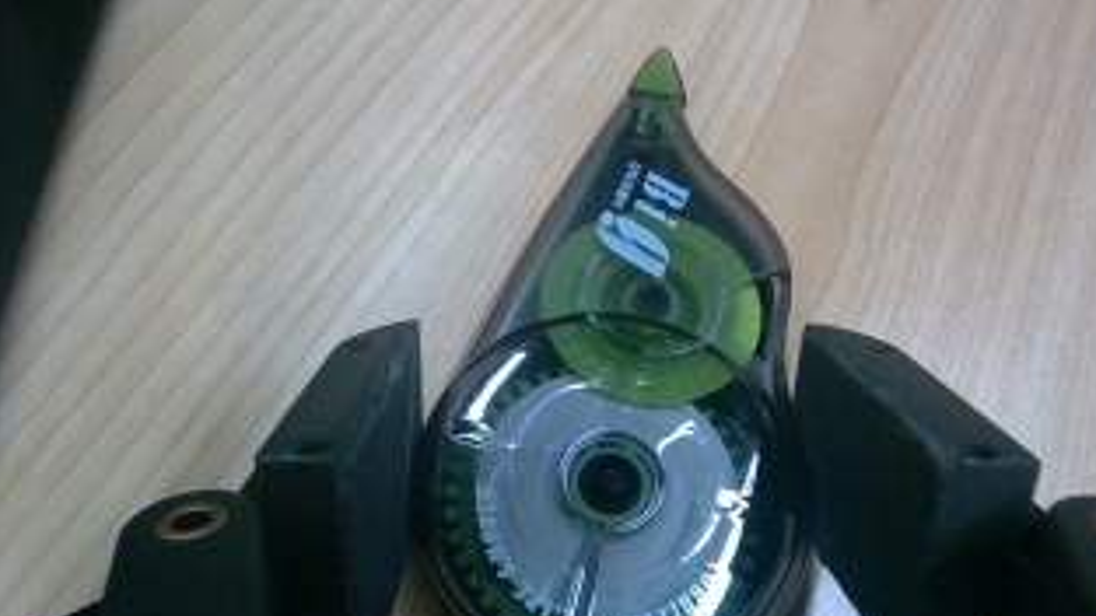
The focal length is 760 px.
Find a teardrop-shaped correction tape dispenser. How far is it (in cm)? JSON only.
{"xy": [614, 516], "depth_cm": 8.4}
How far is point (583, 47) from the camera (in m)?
0.148
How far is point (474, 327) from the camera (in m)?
0.118
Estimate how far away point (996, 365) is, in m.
0.119
